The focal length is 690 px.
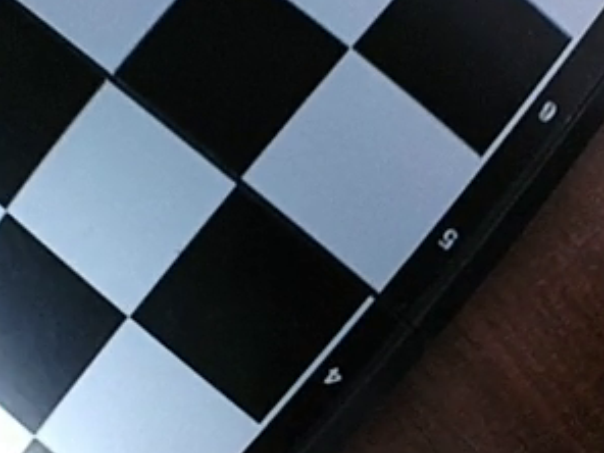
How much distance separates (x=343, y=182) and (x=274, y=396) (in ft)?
0.135

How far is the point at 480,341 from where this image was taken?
5.60 inches

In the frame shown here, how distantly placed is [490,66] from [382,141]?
1.02 inches

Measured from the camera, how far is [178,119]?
125 mm

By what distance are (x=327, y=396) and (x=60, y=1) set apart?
91 millimetres

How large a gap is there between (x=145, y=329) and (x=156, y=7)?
0.061 meters

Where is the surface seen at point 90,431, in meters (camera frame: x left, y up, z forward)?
(0.040, -0.039, 0.124)

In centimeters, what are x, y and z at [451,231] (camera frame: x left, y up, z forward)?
(-2.8, -0.1, 12.6)

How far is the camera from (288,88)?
0.411 feet

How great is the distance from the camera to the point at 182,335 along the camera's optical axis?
0.409 feet

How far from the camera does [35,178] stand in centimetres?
12.4

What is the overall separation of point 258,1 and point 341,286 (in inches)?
2.17

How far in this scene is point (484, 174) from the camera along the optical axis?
12.6 cm

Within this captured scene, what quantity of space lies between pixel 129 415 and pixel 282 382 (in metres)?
0.030

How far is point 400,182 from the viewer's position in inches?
4.95

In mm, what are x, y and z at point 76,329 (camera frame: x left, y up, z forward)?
(42, -19, 124)

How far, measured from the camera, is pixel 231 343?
0.410 ft

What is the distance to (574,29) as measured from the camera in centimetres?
12.7
